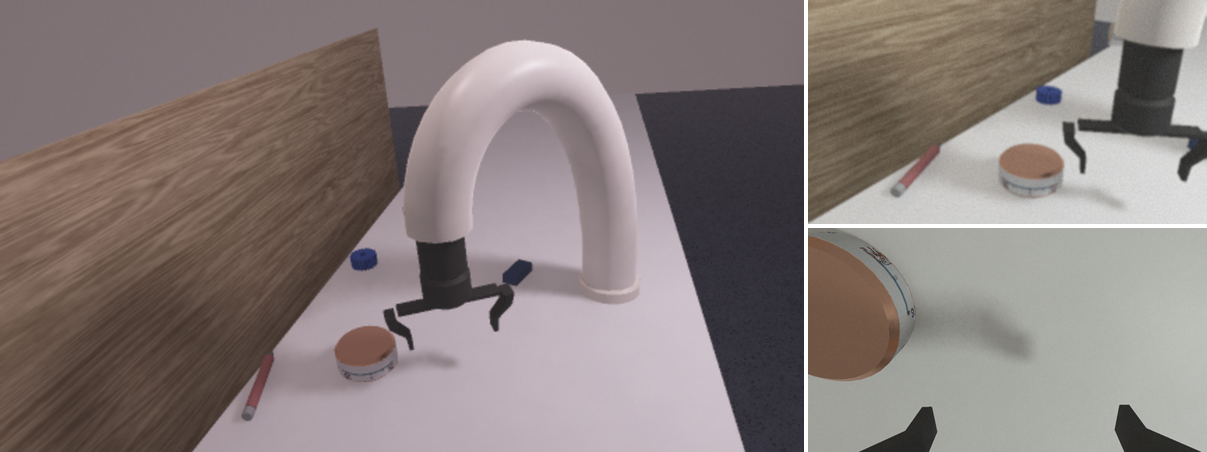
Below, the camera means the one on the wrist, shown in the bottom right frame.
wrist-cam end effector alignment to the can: 96 millimeters to the left, 60 millimeters up
